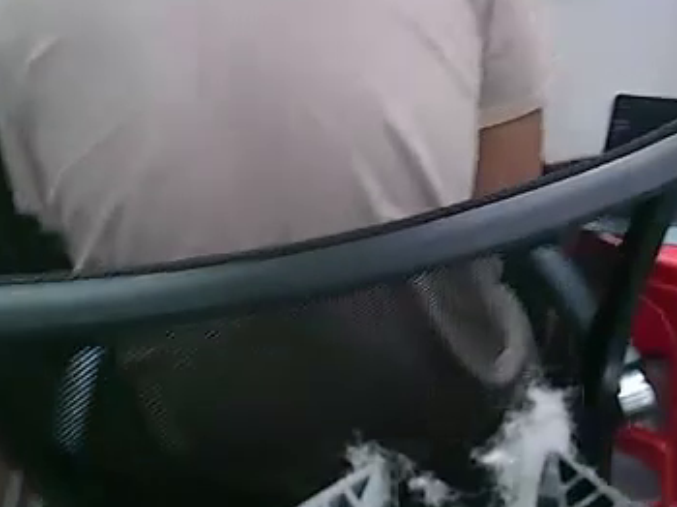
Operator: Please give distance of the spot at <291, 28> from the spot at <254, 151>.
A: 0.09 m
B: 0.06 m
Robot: A
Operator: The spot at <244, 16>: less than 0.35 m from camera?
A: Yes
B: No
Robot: B
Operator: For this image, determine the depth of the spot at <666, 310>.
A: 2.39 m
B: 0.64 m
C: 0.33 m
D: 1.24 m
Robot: D
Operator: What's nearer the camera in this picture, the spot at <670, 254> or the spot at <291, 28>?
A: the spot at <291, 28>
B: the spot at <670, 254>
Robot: A
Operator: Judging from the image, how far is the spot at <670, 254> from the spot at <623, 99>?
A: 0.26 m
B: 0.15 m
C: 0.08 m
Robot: A
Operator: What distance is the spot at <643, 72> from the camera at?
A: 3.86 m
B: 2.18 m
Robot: B
